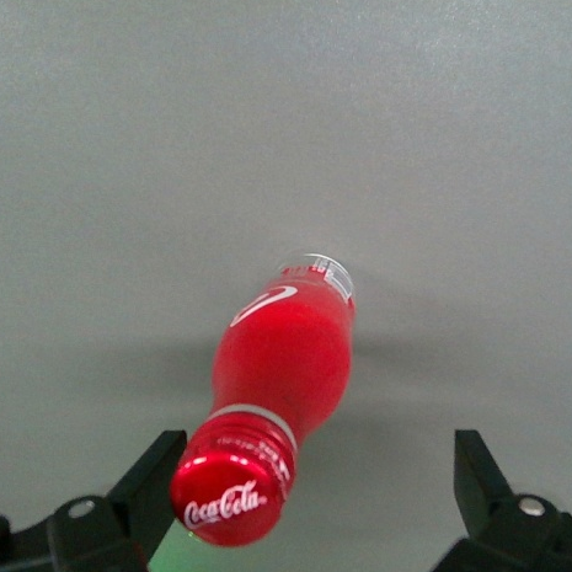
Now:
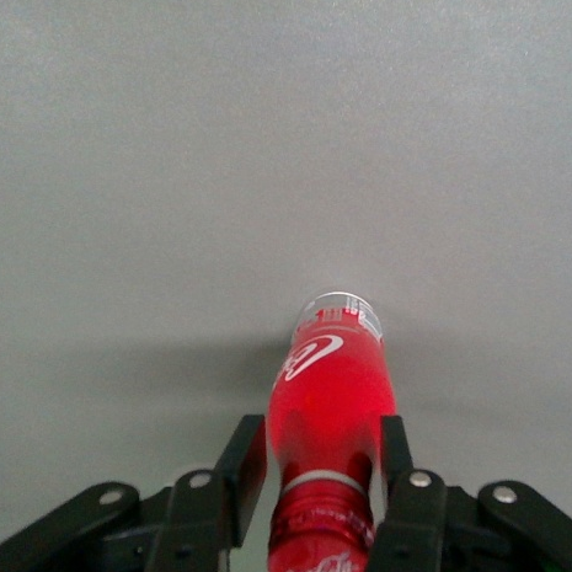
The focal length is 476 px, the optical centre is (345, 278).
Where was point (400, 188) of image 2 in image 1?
[372, 144]
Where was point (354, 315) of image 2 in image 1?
[321, 273]
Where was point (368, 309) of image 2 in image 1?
[340, 270]
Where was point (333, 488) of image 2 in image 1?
[252, 421]
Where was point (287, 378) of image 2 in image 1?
[232, 324]
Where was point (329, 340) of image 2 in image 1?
[282, 289]
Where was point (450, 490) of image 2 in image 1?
on the gripper
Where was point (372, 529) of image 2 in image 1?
[288, 463]
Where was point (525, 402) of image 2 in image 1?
[510, 369]
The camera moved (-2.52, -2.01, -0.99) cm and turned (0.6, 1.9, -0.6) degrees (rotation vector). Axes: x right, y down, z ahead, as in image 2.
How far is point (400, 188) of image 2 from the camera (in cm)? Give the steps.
In image 1: (372, 144)
Lens distortion: small
Without the rotation = (372, 144) rotated by (-0.6, -1.9, 0.6) degrees = (358, 150)
Parallax in x = 358 - 400 = -42 px
Pixels from centre = 358 - 345 = 13 px
Depth = (focal length * move right - pixels from centre * move ahead) / parallax = (476 * (-2.52) - 13 * (-0.99)) / (-42) = (-1199.52 - (-12.87)) / (-42) = -1186.65 / (-42) = 28.3 cm
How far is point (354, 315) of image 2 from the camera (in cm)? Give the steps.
In image 1: (321, 273)
Lens distortion: small
Without the rotation = (321, 273) rotated by (-0.6, -1.9, 0.6) degrees = (305, 278)
Parallax in x = 305 - 354 = -49 px
Pixels from centre = 305 - 345 = -40 px
Depth = (focal length * move right - pixels from centre * move ahead) / parallax = (476 * (-2.52) - (-40) * (-0.99)) / (-49) = (-1199.52 - 39.6) / (-49) = -1239.12 / (-49) = 25.3 cm
